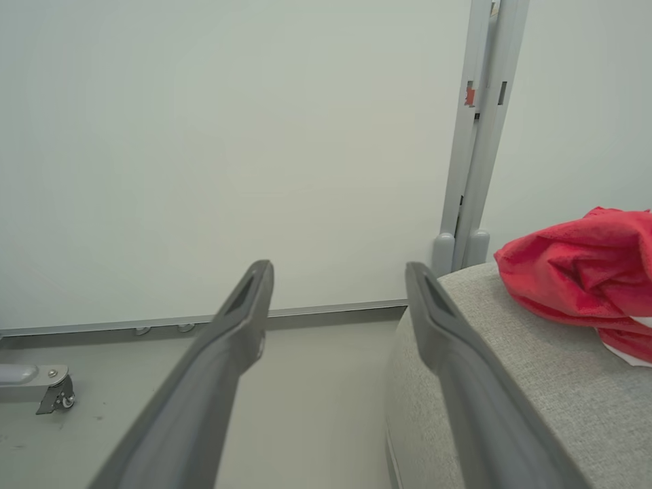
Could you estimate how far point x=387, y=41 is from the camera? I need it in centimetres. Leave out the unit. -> 47.9
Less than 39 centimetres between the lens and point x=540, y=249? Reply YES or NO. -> YES
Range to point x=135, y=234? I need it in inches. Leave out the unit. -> 23.8
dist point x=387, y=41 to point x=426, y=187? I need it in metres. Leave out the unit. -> 0.244
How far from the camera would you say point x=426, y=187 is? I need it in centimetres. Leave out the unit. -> 59.8
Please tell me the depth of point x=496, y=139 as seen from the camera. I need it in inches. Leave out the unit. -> 22.2
